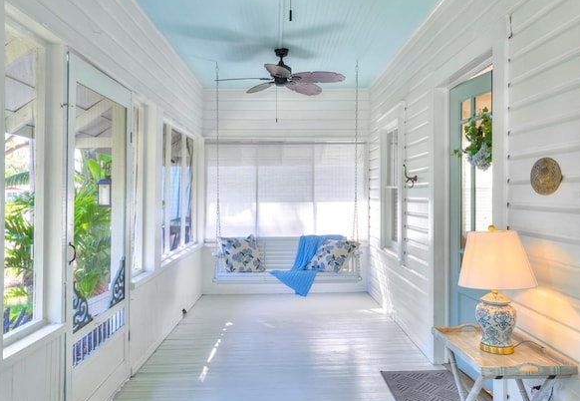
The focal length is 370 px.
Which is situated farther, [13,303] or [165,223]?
[165,223]

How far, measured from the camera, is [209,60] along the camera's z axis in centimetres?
403

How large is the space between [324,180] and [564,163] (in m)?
3.71

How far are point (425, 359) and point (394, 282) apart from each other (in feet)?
3.55

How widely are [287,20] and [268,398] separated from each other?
2838 millimetres

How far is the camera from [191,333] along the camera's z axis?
3684 millimetres

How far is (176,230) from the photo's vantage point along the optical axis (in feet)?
14.1

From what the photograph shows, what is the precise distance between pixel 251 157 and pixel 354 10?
2675 millimetres

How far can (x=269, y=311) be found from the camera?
4393mm

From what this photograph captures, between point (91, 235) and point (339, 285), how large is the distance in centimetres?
366

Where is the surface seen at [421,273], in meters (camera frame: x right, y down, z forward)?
(1.15, 0.64, 3.29)

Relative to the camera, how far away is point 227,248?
4.90m

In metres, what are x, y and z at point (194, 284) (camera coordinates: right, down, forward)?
(-1.22, 1.08, 4.81)

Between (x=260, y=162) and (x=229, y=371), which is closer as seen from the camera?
(x=229, y=371)

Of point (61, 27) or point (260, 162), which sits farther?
point (260, 162)

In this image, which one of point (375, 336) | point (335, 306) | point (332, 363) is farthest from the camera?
point (335, 306)

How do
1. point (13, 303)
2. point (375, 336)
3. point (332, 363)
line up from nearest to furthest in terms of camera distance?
point (13, 303)
point (332, 363)
point (375, 336)

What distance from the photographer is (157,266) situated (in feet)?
11.1

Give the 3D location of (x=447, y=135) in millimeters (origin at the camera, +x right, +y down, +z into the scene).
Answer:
(1248, -516, 2944)

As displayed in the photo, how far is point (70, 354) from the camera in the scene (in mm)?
1972

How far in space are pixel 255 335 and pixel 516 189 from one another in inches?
103

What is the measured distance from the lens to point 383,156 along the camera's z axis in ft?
15.3

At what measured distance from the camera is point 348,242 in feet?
15.2
